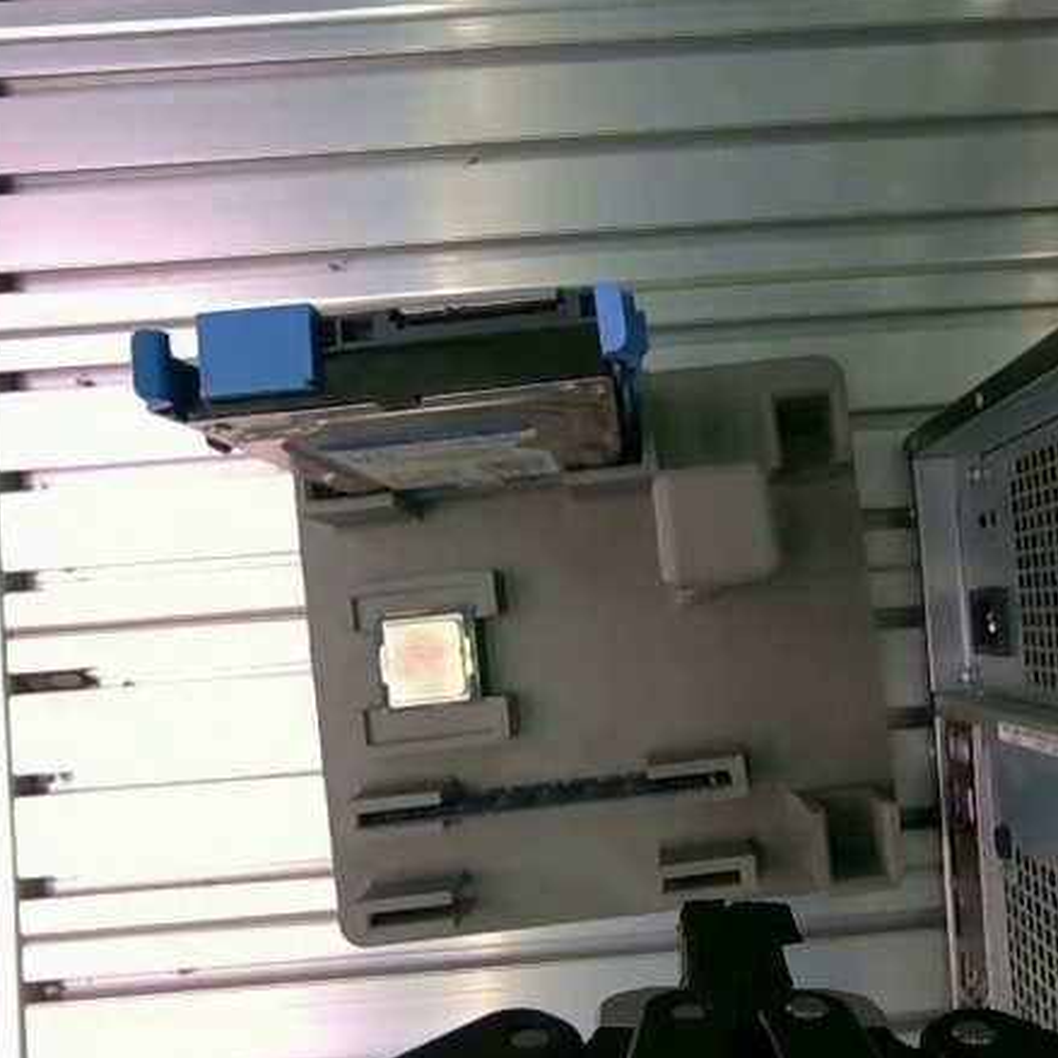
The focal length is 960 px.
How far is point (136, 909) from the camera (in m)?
0.369
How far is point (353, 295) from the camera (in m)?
0.381
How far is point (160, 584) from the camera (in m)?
0.374
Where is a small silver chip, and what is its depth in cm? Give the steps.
Pixel: (425, 649)
Opposite edges: (379, 663), (475, 656)
Span in pixels = sqrt((475 - 379)^2 + (663 - 656)^2) = 96 px
Real span: about 3.6 cm
Depth = focal length * real span / span in pixels = 960 * 3.6 / 96 = 36.0 cm
